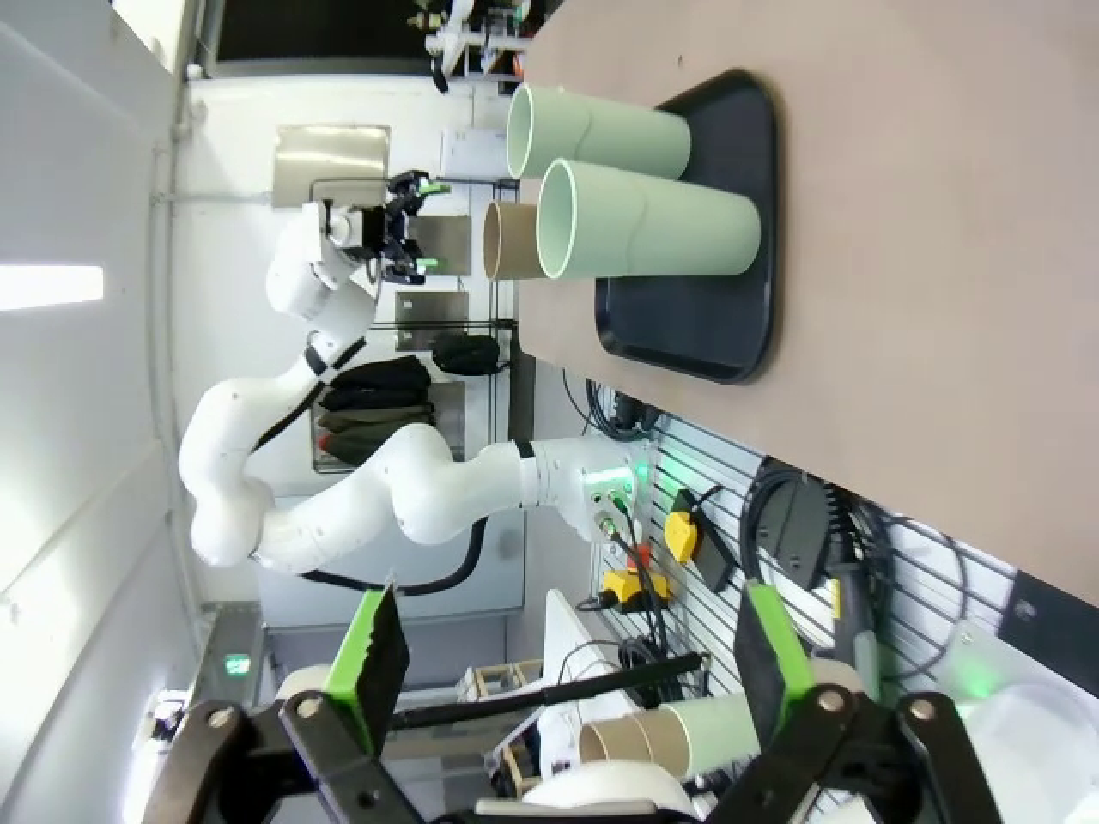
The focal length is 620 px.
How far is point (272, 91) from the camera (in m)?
3.65
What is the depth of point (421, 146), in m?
4.04
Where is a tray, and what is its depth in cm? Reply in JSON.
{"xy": [704, 327], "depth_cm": 54.2}
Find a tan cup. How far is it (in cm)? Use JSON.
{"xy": [509, 236], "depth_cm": 59.4}
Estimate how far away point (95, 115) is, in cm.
228.8
